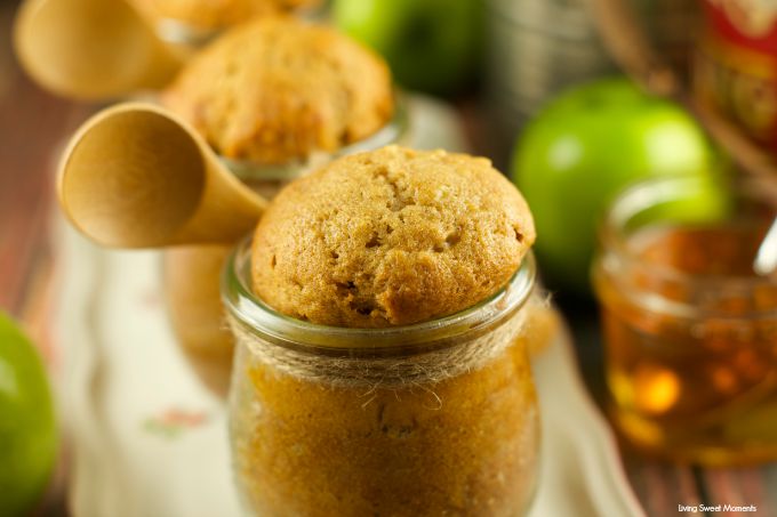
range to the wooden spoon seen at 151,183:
14.3 inches
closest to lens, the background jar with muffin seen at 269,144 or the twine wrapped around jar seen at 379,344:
the twine wrapped around jar
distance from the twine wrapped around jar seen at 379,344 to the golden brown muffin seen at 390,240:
0.9 inches
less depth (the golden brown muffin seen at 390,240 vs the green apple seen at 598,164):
the golden brown muffin
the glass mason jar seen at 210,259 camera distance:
16.2 inches
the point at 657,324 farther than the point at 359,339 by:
4.8 inches
